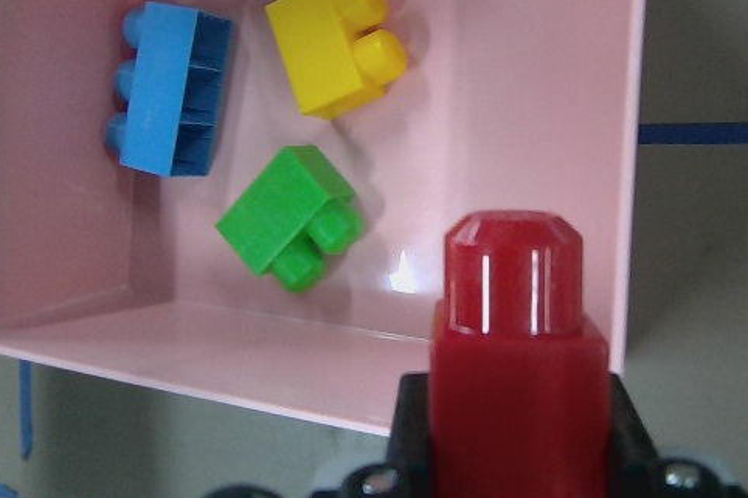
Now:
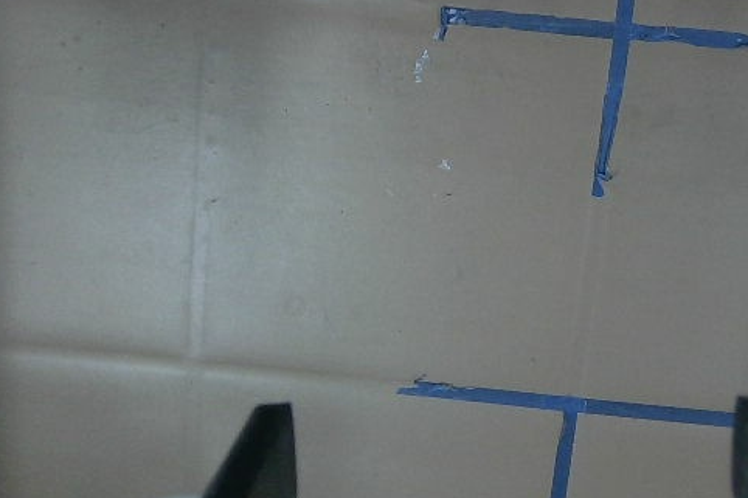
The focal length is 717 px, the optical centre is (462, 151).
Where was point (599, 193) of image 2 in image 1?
out of view
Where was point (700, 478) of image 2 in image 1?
out of view
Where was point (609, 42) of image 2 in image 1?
out of view
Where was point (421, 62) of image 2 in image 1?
out of view
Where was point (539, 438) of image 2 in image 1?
out of view
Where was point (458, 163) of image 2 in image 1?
out of view
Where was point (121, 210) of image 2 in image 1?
out of view
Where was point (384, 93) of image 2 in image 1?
out of view
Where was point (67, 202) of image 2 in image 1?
out of view
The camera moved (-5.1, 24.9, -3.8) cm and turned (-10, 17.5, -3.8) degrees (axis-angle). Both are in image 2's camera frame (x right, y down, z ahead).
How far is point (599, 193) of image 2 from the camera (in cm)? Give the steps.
Match in image 1: out of view, so can't triangulate
Estimated depth ≈ 45.0 cm
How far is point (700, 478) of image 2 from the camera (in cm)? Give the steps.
Match in image 1: out of view, so can't triangulate
Estimated depth ≈ 47.7 cm
